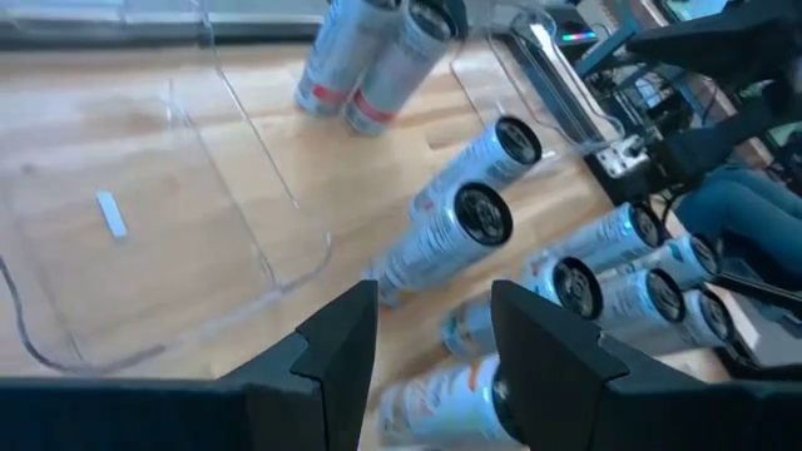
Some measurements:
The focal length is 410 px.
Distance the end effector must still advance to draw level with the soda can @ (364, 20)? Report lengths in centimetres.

29.9 cm

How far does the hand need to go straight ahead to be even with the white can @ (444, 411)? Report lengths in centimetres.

11.6 cm

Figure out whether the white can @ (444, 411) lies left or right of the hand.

right

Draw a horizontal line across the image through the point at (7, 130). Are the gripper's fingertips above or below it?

below

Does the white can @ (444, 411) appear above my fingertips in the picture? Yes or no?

no

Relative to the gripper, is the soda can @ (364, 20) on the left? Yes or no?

yes

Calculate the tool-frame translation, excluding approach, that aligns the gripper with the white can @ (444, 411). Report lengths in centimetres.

right 1.7 cm, down 15.1 cm

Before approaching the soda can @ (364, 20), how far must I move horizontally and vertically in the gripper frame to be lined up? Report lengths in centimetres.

left 4.6 cm, up 10.6 cm

